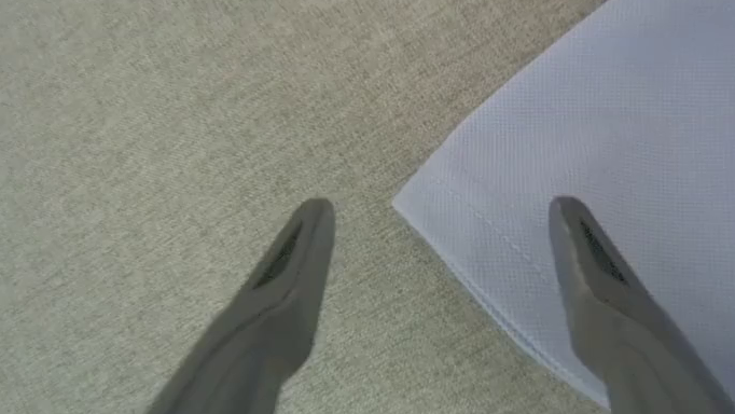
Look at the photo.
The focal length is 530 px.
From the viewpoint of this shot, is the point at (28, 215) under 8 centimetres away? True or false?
false
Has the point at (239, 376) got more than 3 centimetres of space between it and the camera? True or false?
true
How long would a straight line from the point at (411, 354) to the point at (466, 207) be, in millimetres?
43 millimetres
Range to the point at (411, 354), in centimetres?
15.2 centimetres
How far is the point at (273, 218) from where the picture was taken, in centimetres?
16.6 centimetres
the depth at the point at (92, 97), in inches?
7.6 inches
